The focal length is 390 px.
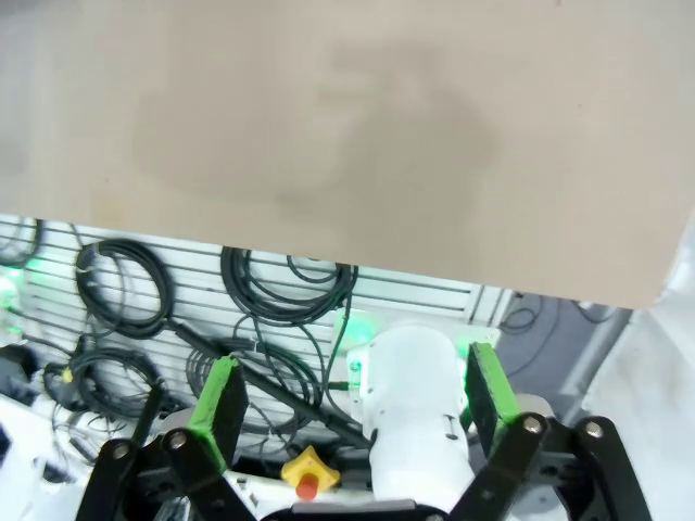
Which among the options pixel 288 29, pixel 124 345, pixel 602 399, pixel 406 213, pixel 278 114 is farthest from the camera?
pixel 602 399

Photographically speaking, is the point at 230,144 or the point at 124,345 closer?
the point at 230,144

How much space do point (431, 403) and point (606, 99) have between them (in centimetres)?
37.0

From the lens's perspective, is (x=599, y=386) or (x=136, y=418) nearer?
(x=136, y=418)

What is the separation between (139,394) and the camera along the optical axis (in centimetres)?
66.4

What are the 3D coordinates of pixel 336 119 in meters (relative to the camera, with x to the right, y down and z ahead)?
(-0.009, -0.116, 0.290)

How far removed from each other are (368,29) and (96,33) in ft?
0.793

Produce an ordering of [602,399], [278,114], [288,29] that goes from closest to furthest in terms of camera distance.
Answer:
[288,29] < [278,114] < [602,399]

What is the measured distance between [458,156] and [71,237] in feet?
1.873

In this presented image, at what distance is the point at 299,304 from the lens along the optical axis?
21.36 inches

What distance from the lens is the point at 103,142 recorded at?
30.3 cm

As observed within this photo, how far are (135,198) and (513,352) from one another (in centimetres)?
153.8

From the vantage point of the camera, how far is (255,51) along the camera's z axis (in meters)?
0.266

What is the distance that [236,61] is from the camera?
270 mm

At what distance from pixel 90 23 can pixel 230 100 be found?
0.545ft

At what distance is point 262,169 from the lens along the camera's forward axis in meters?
0.313

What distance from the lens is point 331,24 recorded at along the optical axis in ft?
0.834

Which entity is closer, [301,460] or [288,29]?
[288,29]

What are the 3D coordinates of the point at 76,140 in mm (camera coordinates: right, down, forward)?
(-262, -125, 302)

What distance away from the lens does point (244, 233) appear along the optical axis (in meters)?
0.342

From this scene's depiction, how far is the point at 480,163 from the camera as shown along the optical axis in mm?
300

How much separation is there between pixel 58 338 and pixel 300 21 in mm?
717

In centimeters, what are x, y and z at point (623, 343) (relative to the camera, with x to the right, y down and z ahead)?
(117.2, 31.3, 136.7)
